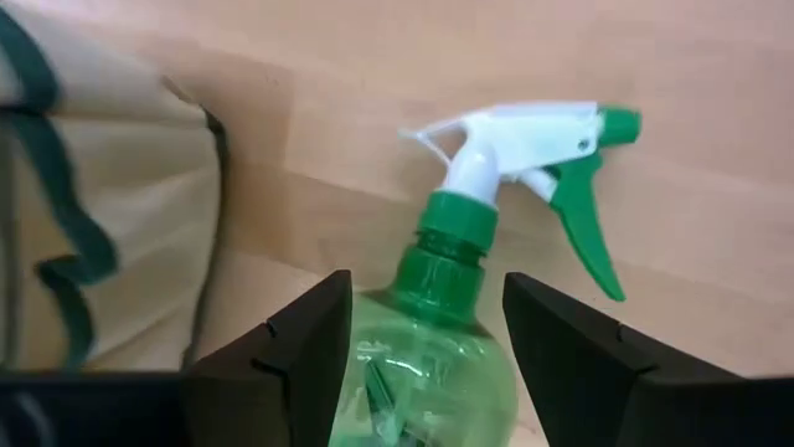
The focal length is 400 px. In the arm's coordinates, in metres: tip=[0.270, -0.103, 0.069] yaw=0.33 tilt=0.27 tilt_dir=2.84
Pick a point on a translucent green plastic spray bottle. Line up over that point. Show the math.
Translucent green plastic spray bottle: pixel (427, 360)
Where the gripper would land: (446, 255)
Gap right in the image ≈ -0.004 m
Gap up in the image ≈ -0.033 m
Image right, in the arm's axes = (cos(yaw), sin(yaw)) = (cos(0.33), sin(0.33)) = (0.946, 0.324)
Image up, in the arm's axes = (-sin(yaw), cos(yaw)) = (-0.324, 0.946)
Move = gap right × image right + gap up × image up = -0.004 × (0.946, 0.324) + (-0.033) × (-0.324, 0.946) = (0.007, -0.033) m
New position = tip + move = (0.270, -0.103) + (0.007, -0.033) = (0.277, -0.136) m
Length of the move = √(0.007² + (-0.033)²) = 0.034 m
Lined up to begin with (within 0.02 m)? 0.034 ≥ 0.02, so no
